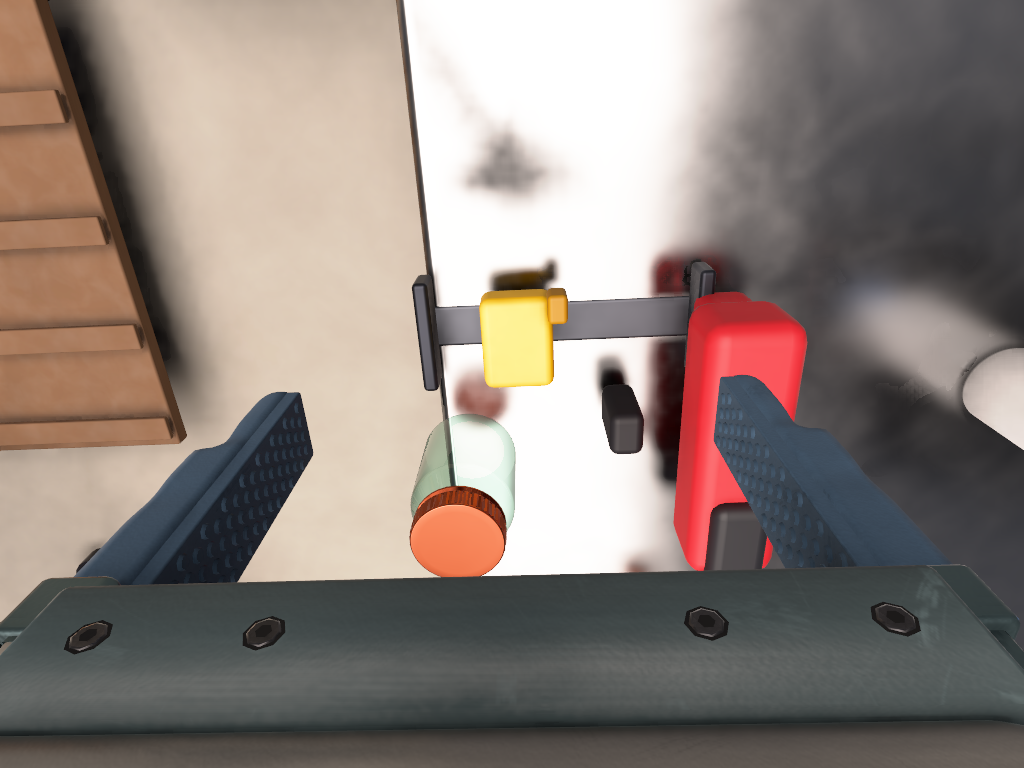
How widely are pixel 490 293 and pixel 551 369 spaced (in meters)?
0.061

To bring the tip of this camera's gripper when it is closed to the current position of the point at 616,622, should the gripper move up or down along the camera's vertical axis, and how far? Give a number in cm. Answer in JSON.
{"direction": "down", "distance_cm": 1.8}

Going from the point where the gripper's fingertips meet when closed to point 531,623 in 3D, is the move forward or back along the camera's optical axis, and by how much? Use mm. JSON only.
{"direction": "back", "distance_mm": 95}

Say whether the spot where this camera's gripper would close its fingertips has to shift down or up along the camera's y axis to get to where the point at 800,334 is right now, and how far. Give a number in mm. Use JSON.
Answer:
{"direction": "up", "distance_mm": 35}

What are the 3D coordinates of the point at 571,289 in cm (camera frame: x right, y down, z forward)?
(4.0, -6.3, 40.1)

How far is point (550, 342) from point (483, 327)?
4.3cm

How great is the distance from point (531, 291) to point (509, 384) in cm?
6.0

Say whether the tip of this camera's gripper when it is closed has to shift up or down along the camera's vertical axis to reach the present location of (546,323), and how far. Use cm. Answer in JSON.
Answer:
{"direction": "up", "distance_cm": 4.6}

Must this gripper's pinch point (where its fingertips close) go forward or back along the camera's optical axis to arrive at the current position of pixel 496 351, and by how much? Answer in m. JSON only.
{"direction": "forward", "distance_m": 0.211}

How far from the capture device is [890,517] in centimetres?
10.1

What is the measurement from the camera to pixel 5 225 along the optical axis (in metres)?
1.057

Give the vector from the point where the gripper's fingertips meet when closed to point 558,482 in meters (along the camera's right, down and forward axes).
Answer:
(0.037, 0.068, 0.303)

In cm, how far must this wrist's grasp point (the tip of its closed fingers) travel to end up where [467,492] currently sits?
20.3

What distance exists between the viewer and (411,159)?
1.168 metres

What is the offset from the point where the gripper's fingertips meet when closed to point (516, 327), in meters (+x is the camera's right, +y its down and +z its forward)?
(0.003, -0.043, 0.204)

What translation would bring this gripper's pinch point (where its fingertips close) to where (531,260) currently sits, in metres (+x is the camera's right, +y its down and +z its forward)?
(0.013, -0.090, 0.230)

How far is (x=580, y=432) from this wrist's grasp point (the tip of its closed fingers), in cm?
29.0

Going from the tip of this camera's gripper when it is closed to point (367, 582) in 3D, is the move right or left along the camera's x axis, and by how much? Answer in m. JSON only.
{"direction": "left", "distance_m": 0.018}

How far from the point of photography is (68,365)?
1195 mm

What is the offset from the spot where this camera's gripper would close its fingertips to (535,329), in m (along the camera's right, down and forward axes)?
(0.015, -0.042, 0.204)
